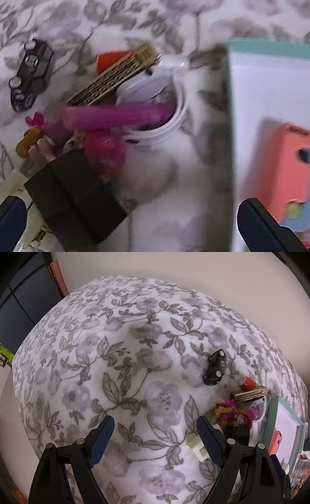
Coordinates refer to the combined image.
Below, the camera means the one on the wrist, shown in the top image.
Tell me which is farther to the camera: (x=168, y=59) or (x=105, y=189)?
(x=168, y=59)

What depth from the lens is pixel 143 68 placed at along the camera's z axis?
0.179 meters

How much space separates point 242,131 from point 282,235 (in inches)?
4.27

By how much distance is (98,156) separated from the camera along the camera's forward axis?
147 millimetres

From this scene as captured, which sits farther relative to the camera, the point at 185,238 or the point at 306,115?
the point at 306,115

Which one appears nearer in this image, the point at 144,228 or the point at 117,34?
the point at 144,228

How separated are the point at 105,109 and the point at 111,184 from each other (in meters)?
0.053

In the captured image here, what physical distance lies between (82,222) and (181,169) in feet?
0.256

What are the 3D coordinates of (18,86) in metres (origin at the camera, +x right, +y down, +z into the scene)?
(-0.110, -0.032, 0.185)

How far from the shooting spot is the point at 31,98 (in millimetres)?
203

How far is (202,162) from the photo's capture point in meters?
0.174

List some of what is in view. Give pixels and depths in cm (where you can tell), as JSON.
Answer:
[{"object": "black cube", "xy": [76, 201], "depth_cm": 12.1}, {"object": "white ring-shaped container", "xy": [167, 101]}, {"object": "gold patterned bar", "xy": [115, 80], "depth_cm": 18.0}, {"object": "coral phone case", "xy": [293, 163], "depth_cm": 14.4}, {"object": "flowered blanket", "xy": [146, 246], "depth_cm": 15.0}, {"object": "black toy car", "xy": [32, 74], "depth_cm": 19.6}]

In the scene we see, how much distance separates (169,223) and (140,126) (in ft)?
0.223

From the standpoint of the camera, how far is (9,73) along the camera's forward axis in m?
0.235

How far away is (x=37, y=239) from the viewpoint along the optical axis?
140mm

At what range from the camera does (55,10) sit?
0.277 metres

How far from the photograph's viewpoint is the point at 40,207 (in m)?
0.134

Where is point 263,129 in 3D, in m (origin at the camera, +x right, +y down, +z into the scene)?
(0.081, 0.003, 0.178)
